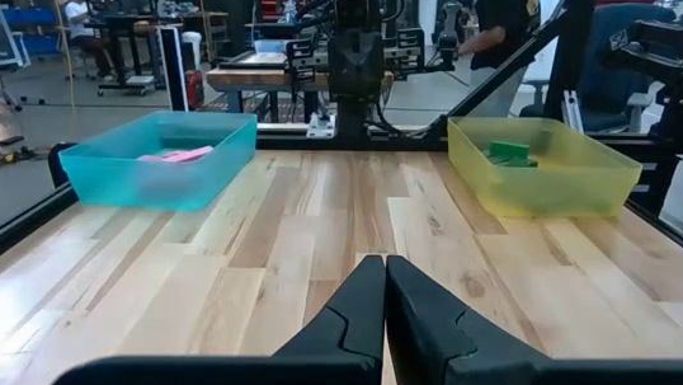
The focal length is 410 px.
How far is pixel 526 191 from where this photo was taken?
0.50 metres

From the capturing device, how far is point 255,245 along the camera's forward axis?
44.3cm

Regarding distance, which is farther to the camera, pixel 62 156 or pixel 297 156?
pixel 297 156

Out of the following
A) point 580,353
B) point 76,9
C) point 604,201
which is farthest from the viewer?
point 76,9

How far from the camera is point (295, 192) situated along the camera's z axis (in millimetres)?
574

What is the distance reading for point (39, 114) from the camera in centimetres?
442.6

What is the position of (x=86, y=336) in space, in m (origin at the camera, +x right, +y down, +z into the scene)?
(-0.197, 0.111, 0.317)

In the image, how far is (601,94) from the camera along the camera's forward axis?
245.0cm

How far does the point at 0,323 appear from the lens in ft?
1.08

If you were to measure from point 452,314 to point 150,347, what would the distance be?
0.30 metres

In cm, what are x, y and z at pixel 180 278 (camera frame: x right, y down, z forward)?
(-15.2, 8.2, 38.8)

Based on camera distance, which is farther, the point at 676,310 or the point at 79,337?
the point at 676,310

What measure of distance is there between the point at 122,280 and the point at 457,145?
0.49 metres

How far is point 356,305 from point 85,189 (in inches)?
21.76

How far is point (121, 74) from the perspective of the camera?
4.91 metres

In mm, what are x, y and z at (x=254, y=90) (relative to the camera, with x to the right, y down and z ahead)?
(-363, -423, 1736)

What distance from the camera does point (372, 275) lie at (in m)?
0.09

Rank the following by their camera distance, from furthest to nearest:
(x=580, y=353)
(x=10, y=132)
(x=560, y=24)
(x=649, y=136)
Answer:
(x=10, y=132), (x=649, y=136), (x=560, y=24), (x=580, y=353)

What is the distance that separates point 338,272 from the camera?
39.7cm

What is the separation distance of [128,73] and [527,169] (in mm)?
5702

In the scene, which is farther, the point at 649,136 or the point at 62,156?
the point at 649,136

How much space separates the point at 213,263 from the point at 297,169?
0.28 metres

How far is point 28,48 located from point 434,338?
594.5 cm
